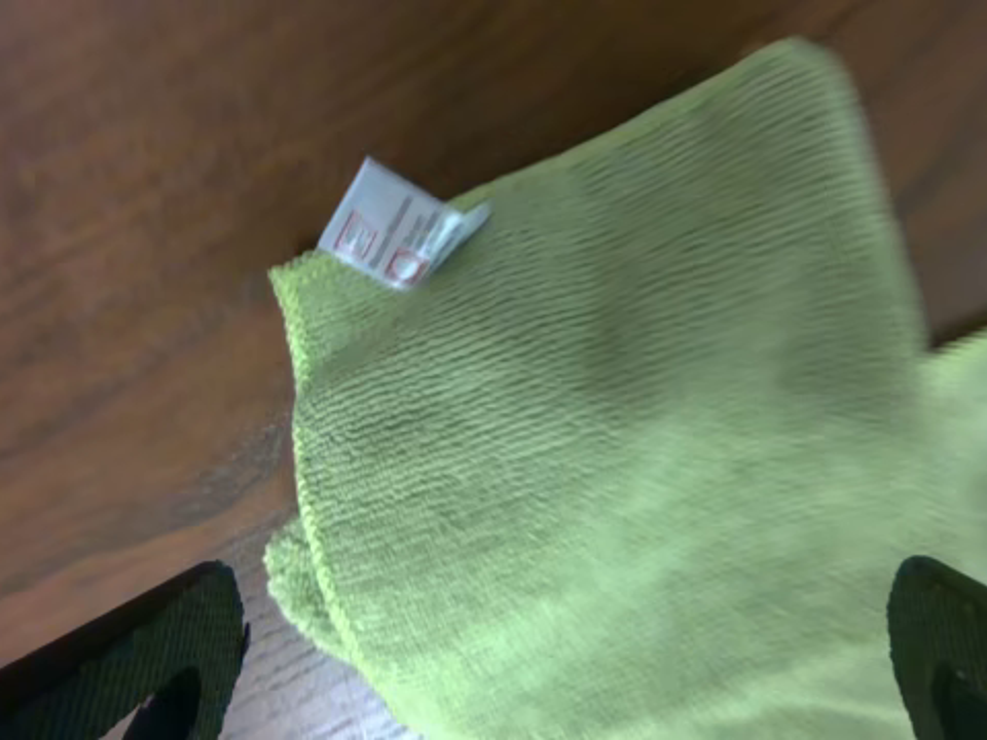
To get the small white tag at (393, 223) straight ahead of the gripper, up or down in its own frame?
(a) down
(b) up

b

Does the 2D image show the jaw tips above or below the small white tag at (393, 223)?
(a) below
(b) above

a

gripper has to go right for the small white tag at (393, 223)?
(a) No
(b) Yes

a

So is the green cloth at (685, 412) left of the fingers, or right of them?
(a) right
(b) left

a

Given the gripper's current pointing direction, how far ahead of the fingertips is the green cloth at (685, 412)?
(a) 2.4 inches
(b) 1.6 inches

a

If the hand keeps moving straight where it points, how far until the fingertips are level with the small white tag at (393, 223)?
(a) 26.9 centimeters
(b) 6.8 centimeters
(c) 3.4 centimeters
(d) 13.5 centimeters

b

